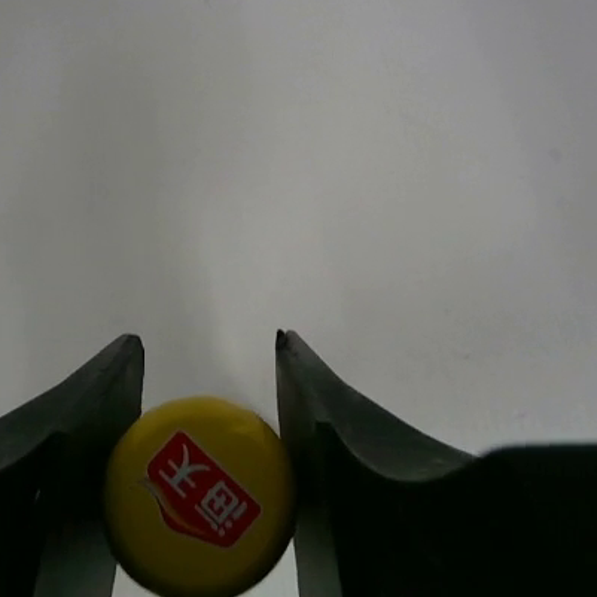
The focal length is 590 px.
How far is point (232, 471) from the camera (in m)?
0.091
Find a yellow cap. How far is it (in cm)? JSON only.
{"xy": [200, 478], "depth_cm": 9.1}
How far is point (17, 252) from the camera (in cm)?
33.2
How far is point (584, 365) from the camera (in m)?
0.267
